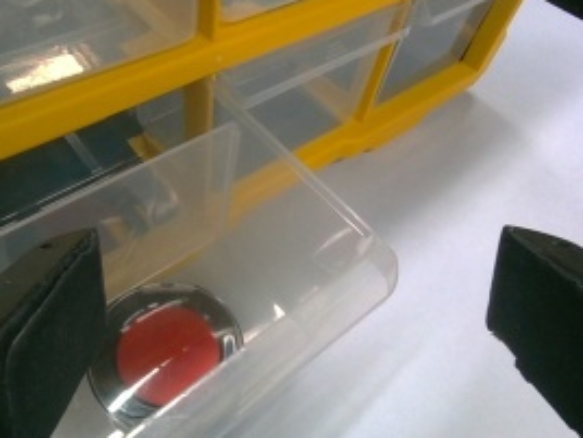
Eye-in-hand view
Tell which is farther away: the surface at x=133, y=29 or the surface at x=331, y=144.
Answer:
the surface at x=331, y=144
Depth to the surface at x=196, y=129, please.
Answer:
around 19.9 centimeters
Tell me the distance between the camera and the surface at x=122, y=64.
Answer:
around 14.5 centimeters
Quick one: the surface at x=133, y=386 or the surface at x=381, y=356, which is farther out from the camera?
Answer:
the surface at x=381, y=356
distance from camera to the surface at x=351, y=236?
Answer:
around 15.1 centimeters
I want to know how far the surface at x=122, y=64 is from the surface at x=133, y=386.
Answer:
around 11.6 centimeters
